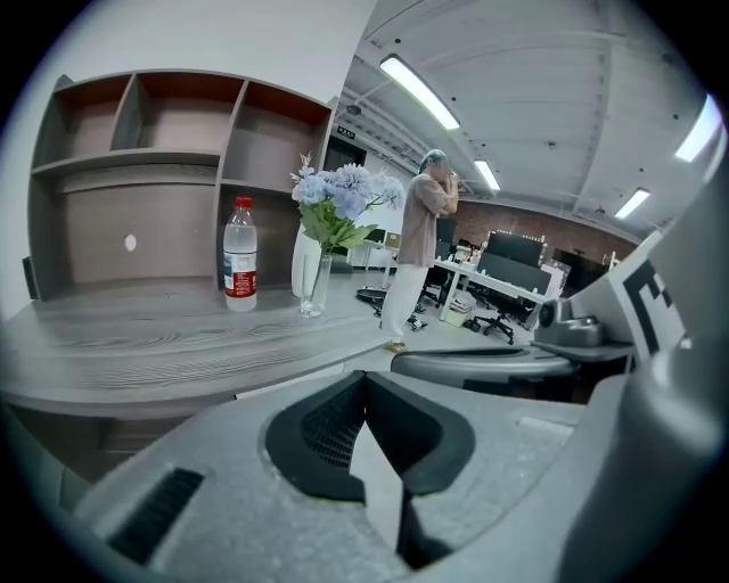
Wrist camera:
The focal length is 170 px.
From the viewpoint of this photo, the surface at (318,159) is 42.3 cm away.
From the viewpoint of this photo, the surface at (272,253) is 53.6 cm away.
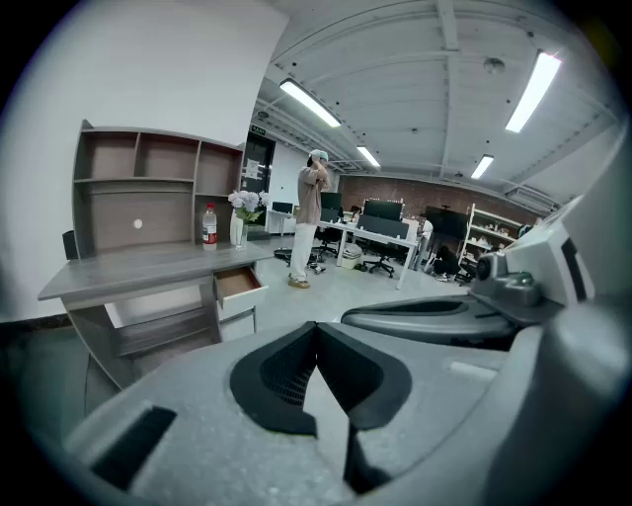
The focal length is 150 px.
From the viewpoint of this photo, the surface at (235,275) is 68.4 cm away.
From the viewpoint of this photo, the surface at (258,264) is 236.0 cm away.
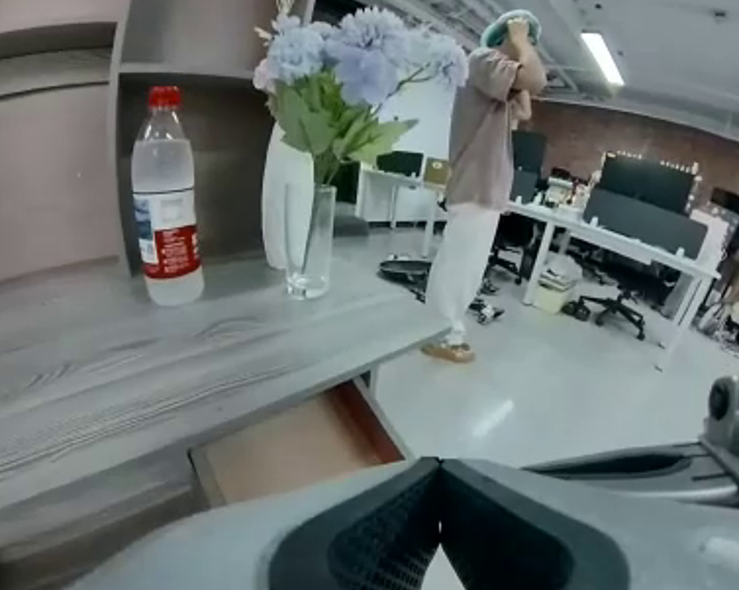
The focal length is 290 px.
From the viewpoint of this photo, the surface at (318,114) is 23.1 cm away.
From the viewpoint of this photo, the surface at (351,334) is 30.1 cm away.
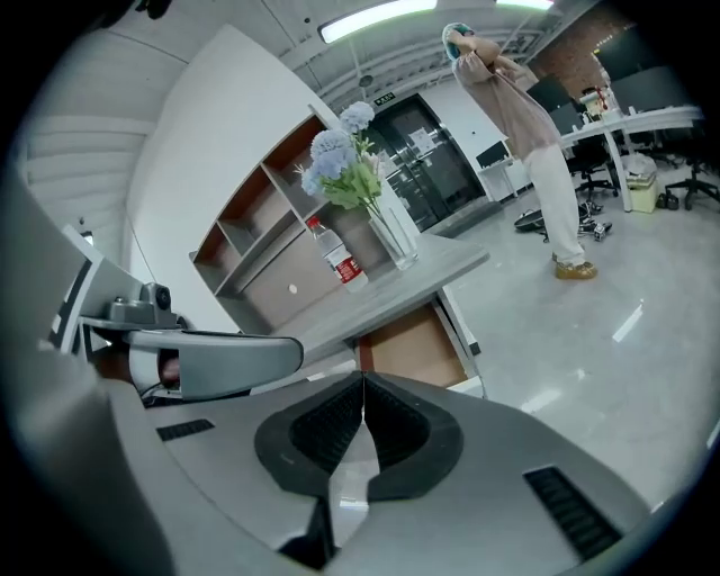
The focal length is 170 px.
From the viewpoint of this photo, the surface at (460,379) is 23.8 cm away.
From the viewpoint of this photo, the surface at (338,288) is 66.7 cm away.
